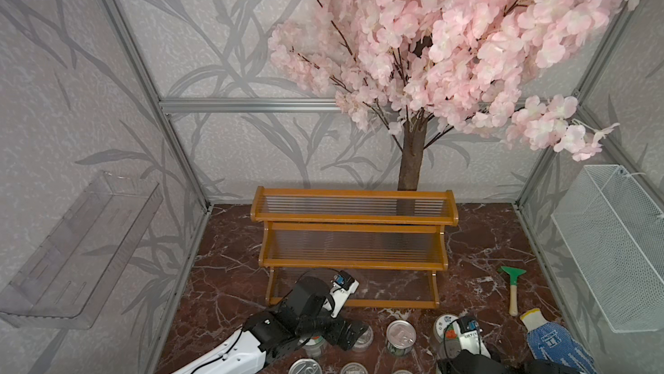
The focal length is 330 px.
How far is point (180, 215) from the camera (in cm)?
113.3
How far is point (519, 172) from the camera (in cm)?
118.3
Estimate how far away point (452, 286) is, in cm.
101.7
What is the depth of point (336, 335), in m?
0.691
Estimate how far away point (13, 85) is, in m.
0.570
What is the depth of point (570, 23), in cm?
42.4
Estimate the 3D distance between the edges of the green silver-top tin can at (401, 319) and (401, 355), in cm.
8.7
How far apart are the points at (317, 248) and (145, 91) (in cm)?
65.5
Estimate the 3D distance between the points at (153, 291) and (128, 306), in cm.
10.5
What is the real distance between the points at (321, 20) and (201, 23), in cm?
32.0
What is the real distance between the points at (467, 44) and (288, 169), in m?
0.797
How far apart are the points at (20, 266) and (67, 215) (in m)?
0.135
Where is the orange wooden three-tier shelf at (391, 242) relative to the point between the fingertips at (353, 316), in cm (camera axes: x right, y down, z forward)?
13.3, -16.4, 34.0
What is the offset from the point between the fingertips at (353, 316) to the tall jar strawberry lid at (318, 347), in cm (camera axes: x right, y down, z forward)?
-8.7, 8.4, 3.4
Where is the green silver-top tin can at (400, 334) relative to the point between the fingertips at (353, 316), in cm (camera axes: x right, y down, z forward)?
12.2, 6.2, 6.4
